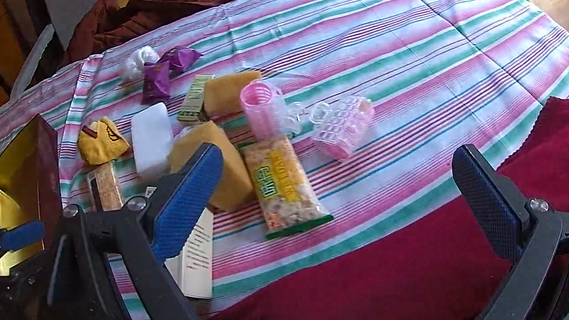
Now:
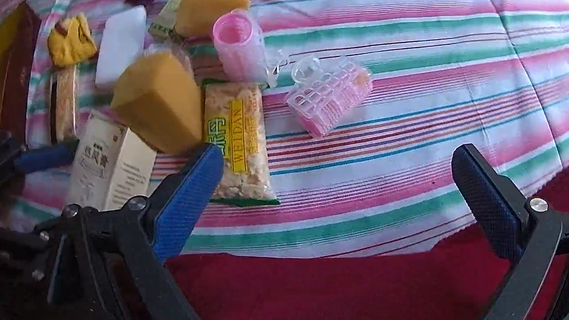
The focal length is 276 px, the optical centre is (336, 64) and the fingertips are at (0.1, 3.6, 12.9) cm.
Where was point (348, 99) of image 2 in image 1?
[360, 123]
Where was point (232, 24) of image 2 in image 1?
[253, 92]
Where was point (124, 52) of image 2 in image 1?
[157, 143]
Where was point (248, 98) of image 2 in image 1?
[281, 146]
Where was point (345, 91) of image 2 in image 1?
[356, 117]
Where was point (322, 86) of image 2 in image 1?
[336, 120]
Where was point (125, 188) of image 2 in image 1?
[193, 249]
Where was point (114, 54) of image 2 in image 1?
[148, 146]
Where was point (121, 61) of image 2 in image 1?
[157, 151]
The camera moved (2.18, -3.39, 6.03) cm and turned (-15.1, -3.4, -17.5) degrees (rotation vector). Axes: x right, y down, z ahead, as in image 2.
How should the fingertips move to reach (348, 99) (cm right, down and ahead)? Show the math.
Match in image 1: (360, 123)
Lens distortion: small
Corrected for the turn = (360, 123) rotated by (15.1, 3.4, 17.5) degrees = (368, 57)
Parallax in y = 57 - 99 = -42 px
Pixels from centre = 57 - 64 = -7 px
Depth = (focal length * move down - pixels from centre * move ahead) / parallax = (276 * (-3.39) - (-7) * 6.03) / (-42) = (-935.64 - (-42.21)) / (-42) = -893.43 / (-42) = 21.3 cm
Right of the camera = (x - centre x) * depth / focal length = (348 - 336) * 21.3 / 276 = 0.9 cm
Down from the camera = (y - centre y) * depth / focal length = (99 - 64) * 21.3 / 276 = 2.7 cm
From the fingertips = (right, down, depth) - fingertips = (0.9, 2.7, 21.3) - (0.1, 3.6, 12.9) = (0.8, -0.9, 8.4) cm
Would the fingertips close on that exact spot? no
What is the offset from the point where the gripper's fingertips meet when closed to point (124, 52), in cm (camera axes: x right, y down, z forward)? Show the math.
Match in image 1: (157, 143)
Lens distortion: too large to triangulate
Depth ≈ 22.5 cm
Right of the camera ≈ -22.2 cm
Down from the camera ≈ -1.2 cm
From the fingertips = (right, down, depth) - fingertips = (-22.2, -1.2, 22.5) - (0.1, 3.6, 12.9) = (-22.3, -4.8, 9.6) cm
Would the fingertips close on that exact spot? no
